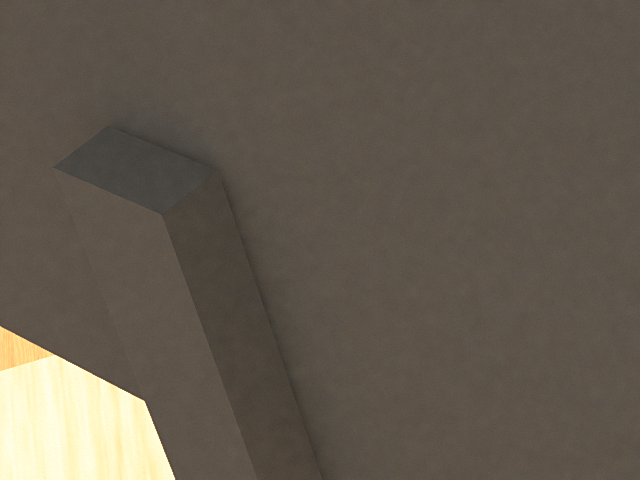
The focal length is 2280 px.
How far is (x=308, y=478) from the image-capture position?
2.629ft

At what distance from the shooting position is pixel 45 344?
92.0 centimetres

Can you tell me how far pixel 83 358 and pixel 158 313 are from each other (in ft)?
0.488

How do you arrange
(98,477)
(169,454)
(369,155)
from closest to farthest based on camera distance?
(369,155) < (169,454) < (98,477)

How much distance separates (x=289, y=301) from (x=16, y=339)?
150.8cm

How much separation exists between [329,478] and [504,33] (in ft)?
0.887

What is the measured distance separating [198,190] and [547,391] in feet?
0.436

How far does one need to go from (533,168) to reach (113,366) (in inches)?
12.58

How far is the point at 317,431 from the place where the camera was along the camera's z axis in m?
0.790

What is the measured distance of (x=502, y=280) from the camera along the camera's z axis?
0.647 meters

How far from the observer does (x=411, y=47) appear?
61.0cm

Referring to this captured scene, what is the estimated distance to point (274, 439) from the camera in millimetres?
782

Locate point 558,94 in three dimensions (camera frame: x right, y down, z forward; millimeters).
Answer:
(60, -37, 576)

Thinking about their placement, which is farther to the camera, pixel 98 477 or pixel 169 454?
pixel 98 477

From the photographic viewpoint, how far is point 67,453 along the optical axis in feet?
3.522

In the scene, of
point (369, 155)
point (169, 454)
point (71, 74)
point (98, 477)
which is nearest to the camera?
point (369, 155)

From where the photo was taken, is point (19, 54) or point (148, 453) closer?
point (19, 54)

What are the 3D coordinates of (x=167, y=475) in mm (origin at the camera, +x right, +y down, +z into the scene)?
(-70, 108, 1044)

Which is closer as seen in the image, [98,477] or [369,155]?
[369,155]

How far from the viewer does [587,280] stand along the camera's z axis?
0.616m

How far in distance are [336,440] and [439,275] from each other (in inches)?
5.18

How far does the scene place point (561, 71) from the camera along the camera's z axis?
569 mm

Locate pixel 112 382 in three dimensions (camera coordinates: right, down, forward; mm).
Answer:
(-81, 56, 894)
